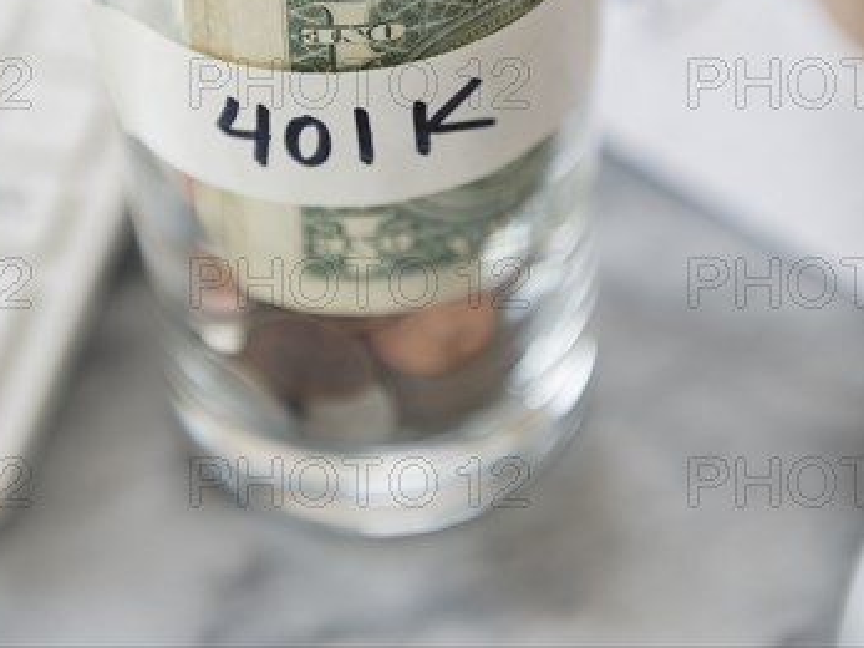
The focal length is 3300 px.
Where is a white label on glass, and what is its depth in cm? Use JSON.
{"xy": [359, 108], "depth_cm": 47.8}
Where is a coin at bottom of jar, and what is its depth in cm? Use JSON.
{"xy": [307, 357], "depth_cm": 52.2}
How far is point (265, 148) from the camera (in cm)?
48.4
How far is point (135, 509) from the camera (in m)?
0.542
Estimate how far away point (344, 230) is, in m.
0.494
